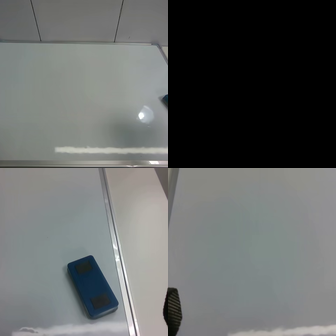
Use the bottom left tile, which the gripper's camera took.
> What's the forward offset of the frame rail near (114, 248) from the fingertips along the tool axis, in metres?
Around 0.330 metres to go.
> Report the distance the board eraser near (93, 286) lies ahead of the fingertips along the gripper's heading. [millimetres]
227 millimetres ahead.
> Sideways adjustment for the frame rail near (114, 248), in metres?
It's 0.098 metres right.
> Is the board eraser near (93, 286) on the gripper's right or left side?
Going by the photo, right.
